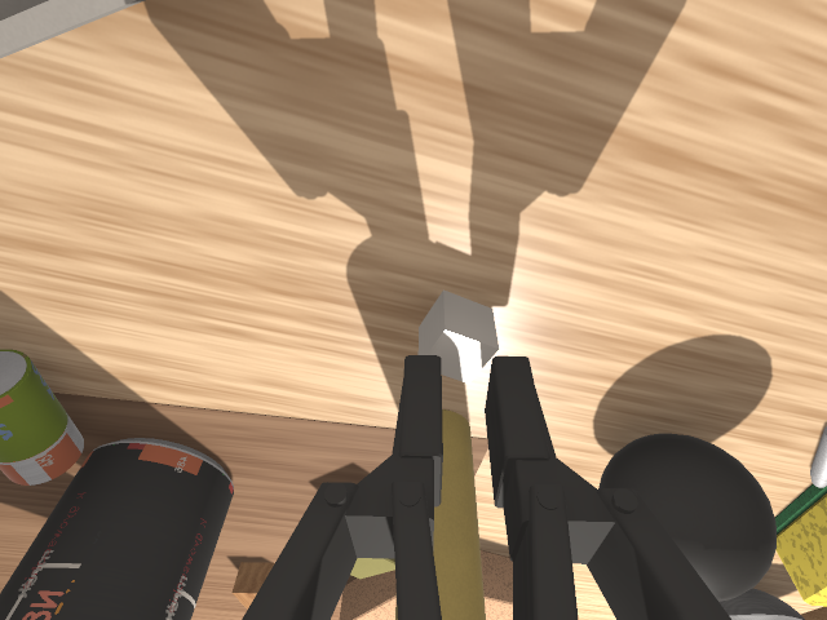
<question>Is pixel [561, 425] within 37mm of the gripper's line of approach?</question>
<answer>Nope</answer>
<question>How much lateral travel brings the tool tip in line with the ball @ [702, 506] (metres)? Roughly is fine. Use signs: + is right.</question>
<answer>0.08</answer>
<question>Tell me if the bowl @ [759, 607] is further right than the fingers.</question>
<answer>Yep</answer>
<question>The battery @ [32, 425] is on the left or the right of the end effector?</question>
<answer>left</answer>
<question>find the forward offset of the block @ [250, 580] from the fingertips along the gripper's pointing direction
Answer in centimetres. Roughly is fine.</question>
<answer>1</answer>
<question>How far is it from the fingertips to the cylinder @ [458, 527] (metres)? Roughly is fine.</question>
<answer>0.05</answer>
